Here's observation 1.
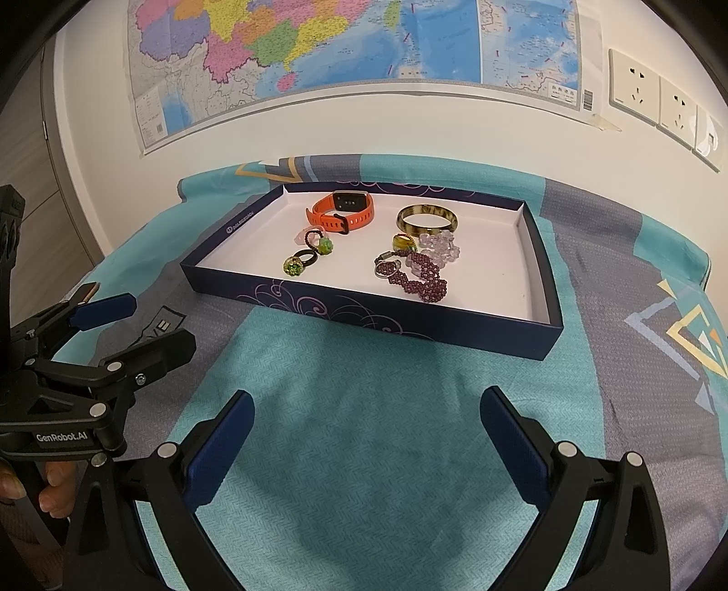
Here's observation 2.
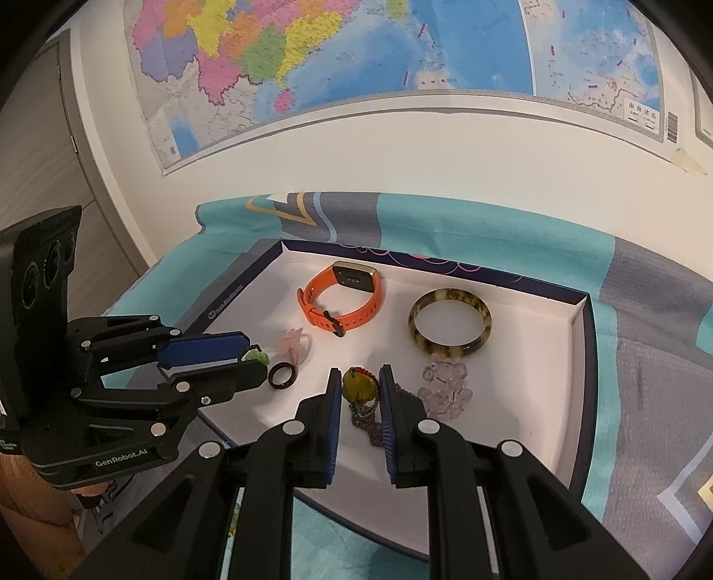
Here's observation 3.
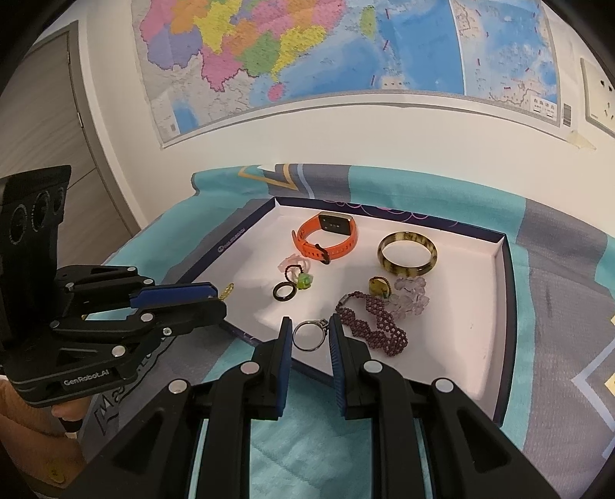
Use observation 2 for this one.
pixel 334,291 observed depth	0.248 m.
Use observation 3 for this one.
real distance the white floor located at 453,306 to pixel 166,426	0.206 m.
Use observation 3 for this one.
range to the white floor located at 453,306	0.172 m.
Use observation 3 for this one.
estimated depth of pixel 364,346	0.095 m.
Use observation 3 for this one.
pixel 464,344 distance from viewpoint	0.146 m.
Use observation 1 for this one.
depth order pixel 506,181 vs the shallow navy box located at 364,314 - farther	Pixel 506,181.
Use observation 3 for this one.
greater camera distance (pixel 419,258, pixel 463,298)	Pixel 419,258.
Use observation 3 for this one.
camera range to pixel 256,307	0.218 m.
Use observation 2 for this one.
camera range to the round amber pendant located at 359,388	0.118 m.
